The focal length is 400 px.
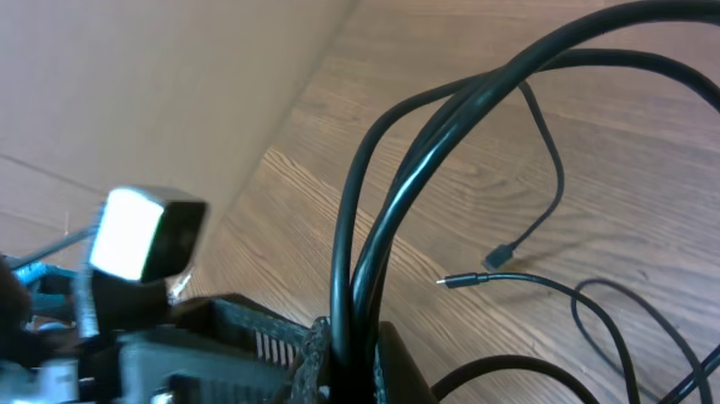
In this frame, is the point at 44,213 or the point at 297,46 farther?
the point at 297,46

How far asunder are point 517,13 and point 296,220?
448 millimetres

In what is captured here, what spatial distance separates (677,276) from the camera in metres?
0.310

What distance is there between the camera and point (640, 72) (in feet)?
1.270

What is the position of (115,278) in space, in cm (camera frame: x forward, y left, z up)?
(18.5, 11.4, -3.5)

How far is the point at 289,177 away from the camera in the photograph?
725 mm

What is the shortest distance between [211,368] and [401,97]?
0.519m

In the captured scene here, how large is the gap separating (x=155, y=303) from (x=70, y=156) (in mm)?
589

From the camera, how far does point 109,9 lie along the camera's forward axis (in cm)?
59.2

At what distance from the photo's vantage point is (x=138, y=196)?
17.8 cm

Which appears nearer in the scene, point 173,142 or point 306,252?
point 306,252

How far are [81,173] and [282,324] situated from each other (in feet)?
2.053

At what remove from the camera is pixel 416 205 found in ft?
1.673

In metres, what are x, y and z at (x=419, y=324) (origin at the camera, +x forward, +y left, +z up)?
(0.443, -0.067, -0.137)

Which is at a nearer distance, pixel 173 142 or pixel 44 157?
pixel 44 157

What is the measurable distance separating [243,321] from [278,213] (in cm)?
49.9

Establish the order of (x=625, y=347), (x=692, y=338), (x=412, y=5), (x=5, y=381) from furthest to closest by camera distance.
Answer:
(x=412, y=5), (x=625, y=347), (x=692, y=338), (x=5, y=381)

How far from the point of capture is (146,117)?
0.679 m

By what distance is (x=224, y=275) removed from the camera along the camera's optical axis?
742mm

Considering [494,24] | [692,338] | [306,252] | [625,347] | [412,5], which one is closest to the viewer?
[692,338]

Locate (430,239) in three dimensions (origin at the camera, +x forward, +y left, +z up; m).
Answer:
(0.477, -0.085, -0.045)

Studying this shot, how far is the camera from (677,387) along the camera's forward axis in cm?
28.2

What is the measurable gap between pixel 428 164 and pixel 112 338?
0.556ft
